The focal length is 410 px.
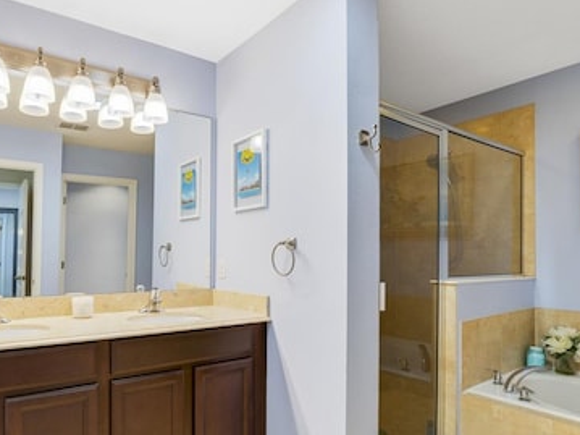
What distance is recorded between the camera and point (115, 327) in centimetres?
168

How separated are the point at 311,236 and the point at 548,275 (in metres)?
2.06

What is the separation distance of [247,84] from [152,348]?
1521mm

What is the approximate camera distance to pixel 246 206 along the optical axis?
2.29 m

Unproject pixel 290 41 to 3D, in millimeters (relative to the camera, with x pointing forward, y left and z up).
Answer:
(2144, 19, 851)

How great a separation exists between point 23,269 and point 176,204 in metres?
0.91

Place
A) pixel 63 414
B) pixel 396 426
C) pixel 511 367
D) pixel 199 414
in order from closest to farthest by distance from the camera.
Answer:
pixel 63 414 < pixel 199 414 < pixel 396 426 < pixel 511 367

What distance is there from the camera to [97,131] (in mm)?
2225

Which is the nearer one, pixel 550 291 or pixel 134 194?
pixel 134 194

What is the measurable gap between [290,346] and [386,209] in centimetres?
85

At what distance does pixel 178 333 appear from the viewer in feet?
5.82

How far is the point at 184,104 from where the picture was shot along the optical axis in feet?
8.20

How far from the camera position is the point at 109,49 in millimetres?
2236

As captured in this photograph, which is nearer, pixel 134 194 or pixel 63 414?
pixel 63 414

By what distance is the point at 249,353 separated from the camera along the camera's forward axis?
2.03 m

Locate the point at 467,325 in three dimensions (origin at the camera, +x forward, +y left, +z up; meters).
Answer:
(2.49, -1.02, -0.65)

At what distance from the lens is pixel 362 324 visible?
1812 millimetres

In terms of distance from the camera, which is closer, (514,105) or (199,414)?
(199,414)

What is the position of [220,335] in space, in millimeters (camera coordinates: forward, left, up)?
(1928, 346, -579)

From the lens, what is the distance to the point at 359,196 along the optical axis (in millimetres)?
1838

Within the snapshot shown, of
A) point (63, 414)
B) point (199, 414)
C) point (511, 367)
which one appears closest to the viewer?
point (63, 414)

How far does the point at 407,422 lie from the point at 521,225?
1.77m

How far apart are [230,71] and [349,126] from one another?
105cm
